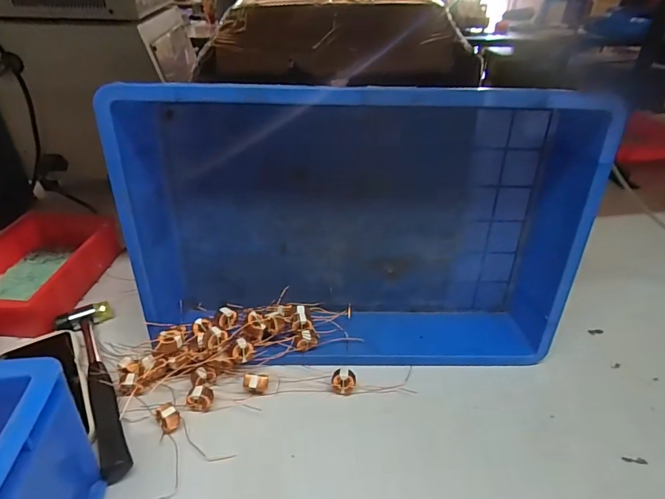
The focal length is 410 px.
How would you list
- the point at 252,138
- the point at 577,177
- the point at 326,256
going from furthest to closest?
the point at 326,256 → the point at 252,138 → the point at 577,177

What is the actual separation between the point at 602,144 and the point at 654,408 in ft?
0.936

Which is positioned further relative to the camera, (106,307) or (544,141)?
(106,307)

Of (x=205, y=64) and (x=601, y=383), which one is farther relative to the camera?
(x=601, y=383)

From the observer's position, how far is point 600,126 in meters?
0.349

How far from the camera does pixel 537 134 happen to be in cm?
40.9

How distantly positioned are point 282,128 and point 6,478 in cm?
33.8

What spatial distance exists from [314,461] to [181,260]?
0.856 ft

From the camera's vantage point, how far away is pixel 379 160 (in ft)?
1.410

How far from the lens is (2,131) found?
69.3cm

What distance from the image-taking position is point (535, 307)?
45.3 centimetres

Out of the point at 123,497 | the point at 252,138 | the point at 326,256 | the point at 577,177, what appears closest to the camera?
the point at 123,497

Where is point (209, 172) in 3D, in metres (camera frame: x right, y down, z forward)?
(-0.130, -0.082, 0.437)

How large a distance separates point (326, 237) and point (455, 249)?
150 millimetres

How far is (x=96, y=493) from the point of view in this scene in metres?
0.341

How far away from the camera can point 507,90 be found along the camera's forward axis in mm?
321

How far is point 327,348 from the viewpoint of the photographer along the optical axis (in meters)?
0.470

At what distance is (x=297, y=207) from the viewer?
1.474ft

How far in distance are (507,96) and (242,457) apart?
384mm

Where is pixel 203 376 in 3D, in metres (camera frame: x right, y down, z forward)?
(-0.134, 0.132, 0.427)

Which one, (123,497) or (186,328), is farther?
(186,328)

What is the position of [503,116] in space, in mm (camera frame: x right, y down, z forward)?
(166, -130, 400)

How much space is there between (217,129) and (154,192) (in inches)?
3.58
